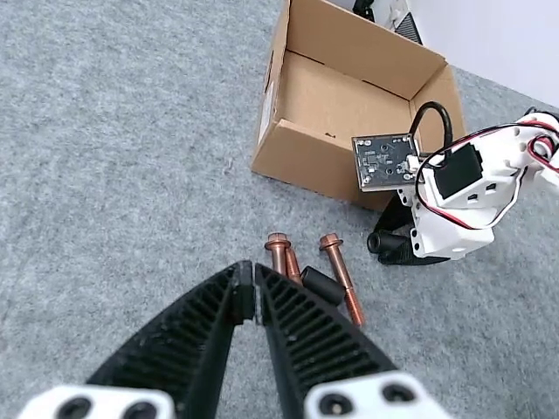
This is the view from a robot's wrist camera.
Question: From where the camera stands, is the bolts seen at x=341, y=273 or the spot at pixel x=510, y=243 closer?
1: the spot at pixel x=510, y=243 2: the bolts seen at x=341, y=273
Answer: 2: the bolts seen at x=341, y=273

Question: Give the depth of the sleeve seen at x=320, y=283 relative to the camera.
1: 0.295m 2: 0.202m
Answer: 1: 0.295m

Question: So how far away from us is the spot at pixel x=521, y=375 in this picture?
1: 0.325m 2: 0.160m
Answer: 1: 0.325m

Question: Need depth of the spot at pixel x=473, y=326 from the camera.
1: 0.061m 2: 0.338m 3: 0.191m 4: 0.108m
Answer: 2: 0.338m

Question: Is the spot at pixel x=425, y=124 further away from the camera than the spot at pixel x=32, y=62?
1: No 2: Yes
Answer: 2: Yes

